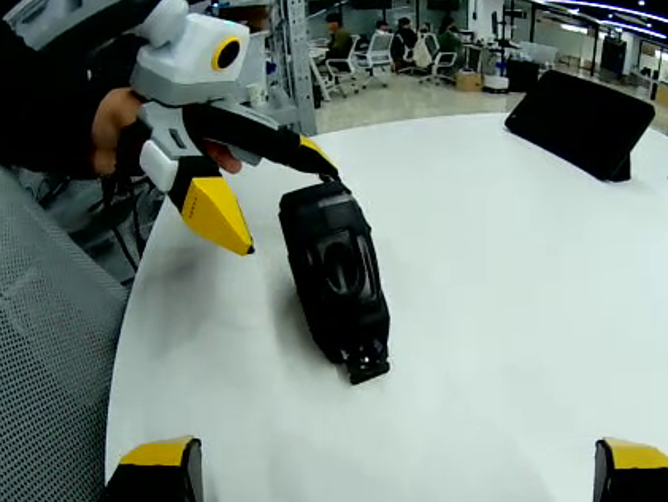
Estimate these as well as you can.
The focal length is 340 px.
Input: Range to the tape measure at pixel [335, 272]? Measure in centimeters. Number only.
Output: 16.3
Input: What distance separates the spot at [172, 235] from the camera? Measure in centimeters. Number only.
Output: 36.1
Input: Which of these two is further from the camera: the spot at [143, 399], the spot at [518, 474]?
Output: spot at [143, 399]
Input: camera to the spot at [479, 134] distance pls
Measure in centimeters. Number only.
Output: 48.3
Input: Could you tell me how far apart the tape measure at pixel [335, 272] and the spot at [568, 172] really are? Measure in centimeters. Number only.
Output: 38.0
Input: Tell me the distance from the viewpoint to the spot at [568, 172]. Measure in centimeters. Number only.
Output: 35.8
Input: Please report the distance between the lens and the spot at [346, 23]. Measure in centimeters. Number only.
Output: 507.9
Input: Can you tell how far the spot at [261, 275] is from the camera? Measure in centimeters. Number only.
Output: 27.3
